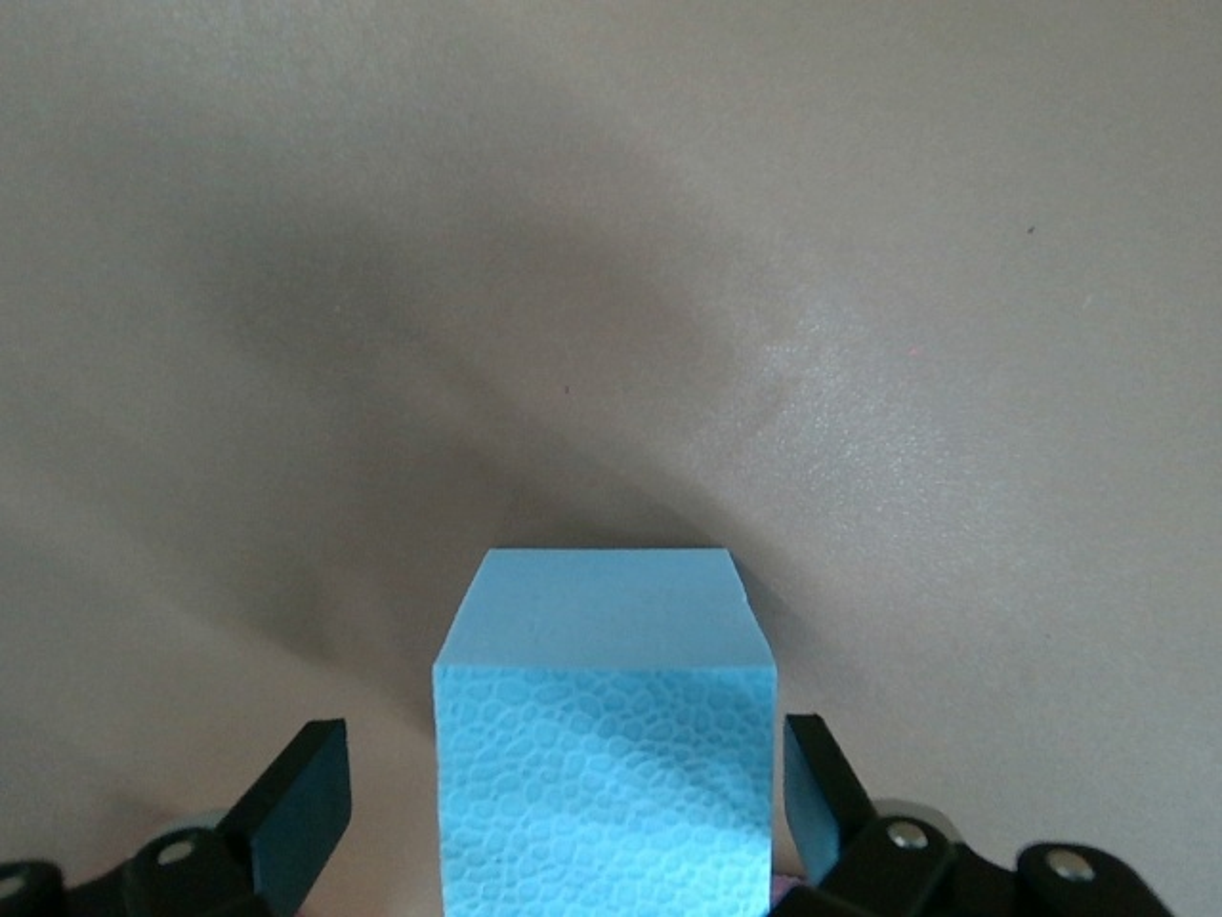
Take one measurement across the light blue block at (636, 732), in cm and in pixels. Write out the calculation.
Actual size ≈ 5.6 cm
Edges: (438, 732), (772, 732)
Size in the image = 772 − 438 = 334 px
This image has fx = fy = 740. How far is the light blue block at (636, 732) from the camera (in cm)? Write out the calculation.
Distance from the camera = focal length × actual size / size in the image = 740 × 5.6 / 334 = 12.4 cm
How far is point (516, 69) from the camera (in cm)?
15.8
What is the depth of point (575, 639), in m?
0.13
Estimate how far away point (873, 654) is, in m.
0.18
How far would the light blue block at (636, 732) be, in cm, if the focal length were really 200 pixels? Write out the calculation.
Distance from the camera = focal length × actual size / size in the image = 200 × 5.6 / 334 = 3.4 cm
